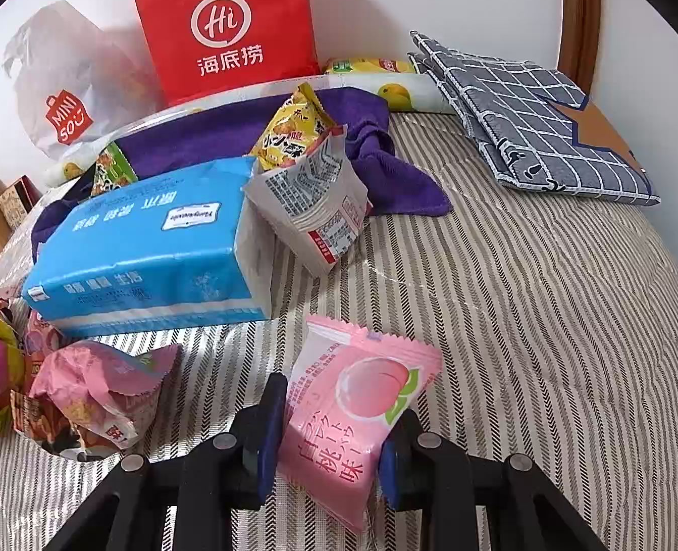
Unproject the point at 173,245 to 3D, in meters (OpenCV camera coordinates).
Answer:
(-0.069, -0.014, 0.117)

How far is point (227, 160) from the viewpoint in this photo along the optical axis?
0.163 metres

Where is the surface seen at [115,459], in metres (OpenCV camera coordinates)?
(-0.111, 0.089, 0.104)

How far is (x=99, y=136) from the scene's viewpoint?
13.49 inches

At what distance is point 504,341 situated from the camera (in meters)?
0.141

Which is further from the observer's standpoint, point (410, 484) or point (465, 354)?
point (465, 354)

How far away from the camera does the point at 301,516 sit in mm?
94

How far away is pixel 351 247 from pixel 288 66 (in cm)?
31.2

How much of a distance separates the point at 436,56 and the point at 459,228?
243mm

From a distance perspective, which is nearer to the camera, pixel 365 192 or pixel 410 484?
pixel 410 484

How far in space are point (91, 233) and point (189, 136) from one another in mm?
261

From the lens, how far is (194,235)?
0.120 meters

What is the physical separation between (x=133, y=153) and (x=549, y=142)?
0.496 metres

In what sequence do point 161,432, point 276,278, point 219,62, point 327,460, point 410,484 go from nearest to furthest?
1. point 410,484
2. point 327,460
3. point 161,432
4. point 276,278
5. point 219,62

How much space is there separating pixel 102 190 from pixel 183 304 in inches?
8.33

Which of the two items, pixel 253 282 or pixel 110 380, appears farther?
pixel 253 282

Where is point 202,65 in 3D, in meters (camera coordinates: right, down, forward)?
(-0.183, -0.299, 0.330)

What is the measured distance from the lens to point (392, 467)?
0.069m

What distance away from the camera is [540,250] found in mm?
182

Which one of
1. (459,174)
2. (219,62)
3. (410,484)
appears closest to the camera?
(410,484)

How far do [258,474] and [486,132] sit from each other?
310mm

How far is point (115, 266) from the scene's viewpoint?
115 millimetres

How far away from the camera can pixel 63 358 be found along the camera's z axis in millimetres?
83
